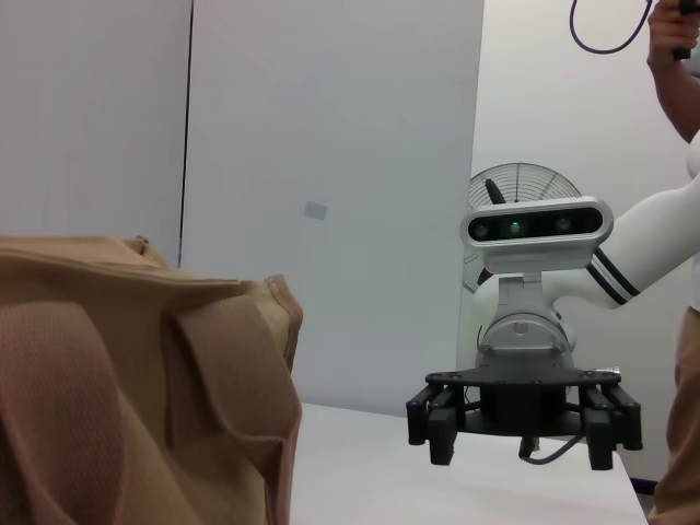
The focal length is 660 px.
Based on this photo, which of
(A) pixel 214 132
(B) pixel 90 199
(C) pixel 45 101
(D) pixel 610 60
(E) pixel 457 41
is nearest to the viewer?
(C) pixel 45 101

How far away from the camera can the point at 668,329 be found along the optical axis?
2.129 metres

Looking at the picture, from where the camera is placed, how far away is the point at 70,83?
702 mm

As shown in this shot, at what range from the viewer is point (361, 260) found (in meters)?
0.906

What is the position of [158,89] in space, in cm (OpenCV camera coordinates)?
(-24.0, -23.0, 87.3)

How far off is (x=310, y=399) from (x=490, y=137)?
151.0cm

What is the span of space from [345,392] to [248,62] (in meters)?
0.476

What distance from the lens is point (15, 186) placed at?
25.01 inches

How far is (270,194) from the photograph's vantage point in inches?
36.83

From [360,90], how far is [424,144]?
0.375 ft

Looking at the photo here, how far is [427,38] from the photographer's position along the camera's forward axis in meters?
0.859

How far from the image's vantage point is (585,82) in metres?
2.122

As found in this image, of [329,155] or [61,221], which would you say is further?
[329,155]

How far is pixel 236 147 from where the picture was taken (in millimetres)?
943

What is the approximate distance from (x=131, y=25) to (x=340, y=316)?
451mm

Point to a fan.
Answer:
(524, 186)

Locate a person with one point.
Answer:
(678,65)

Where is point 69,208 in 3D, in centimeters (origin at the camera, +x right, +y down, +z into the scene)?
(-29.1, -6.1, 71.6)

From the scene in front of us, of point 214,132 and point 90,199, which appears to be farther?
point 214,132
